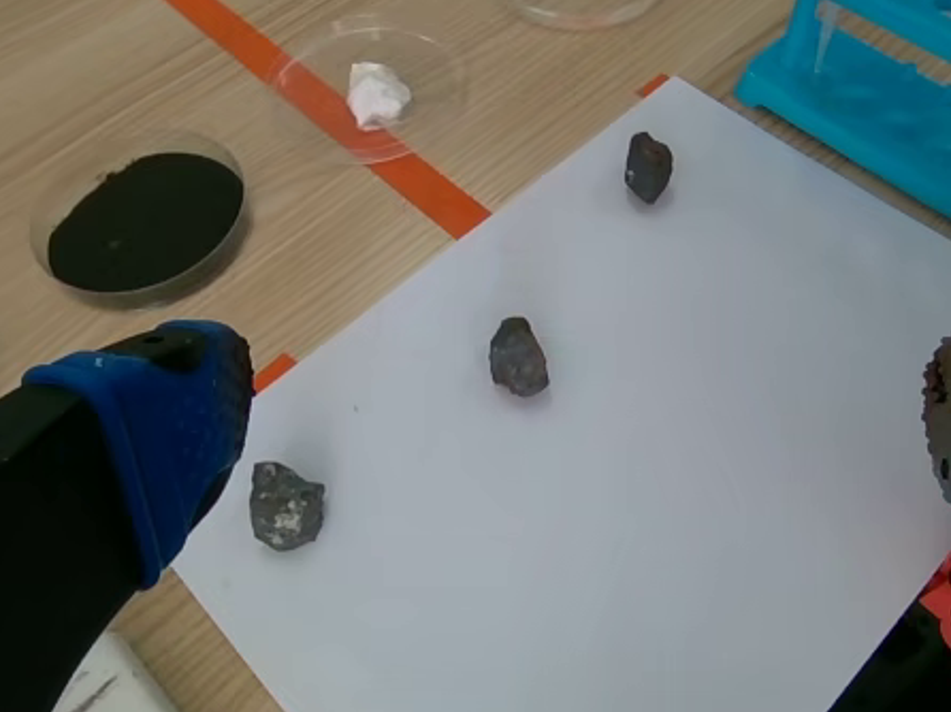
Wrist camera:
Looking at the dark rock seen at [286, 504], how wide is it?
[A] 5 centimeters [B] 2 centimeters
B
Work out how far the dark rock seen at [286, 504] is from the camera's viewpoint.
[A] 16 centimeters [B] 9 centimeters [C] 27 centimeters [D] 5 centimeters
C
